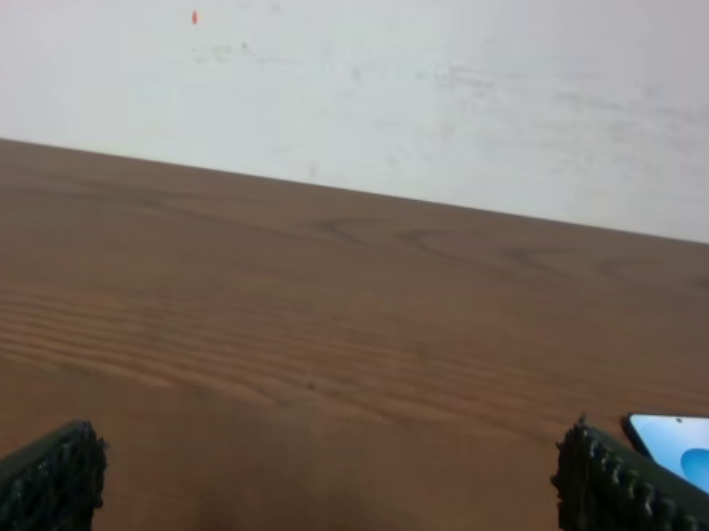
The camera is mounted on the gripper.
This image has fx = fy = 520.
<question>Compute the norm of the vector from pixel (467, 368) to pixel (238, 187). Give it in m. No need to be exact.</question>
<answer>about 0.34 meters</answer>
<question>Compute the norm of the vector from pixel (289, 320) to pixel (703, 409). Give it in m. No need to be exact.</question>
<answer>about 0.30 meters</answer>
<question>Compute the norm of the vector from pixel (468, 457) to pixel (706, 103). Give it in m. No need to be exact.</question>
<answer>about 0.48 meters</answer>
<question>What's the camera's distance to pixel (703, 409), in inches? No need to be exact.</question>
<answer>about 15 inches</answer>
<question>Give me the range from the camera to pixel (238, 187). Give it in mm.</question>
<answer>about 578 millimeters</answer>
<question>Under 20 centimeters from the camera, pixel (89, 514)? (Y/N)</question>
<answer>Y</answer>
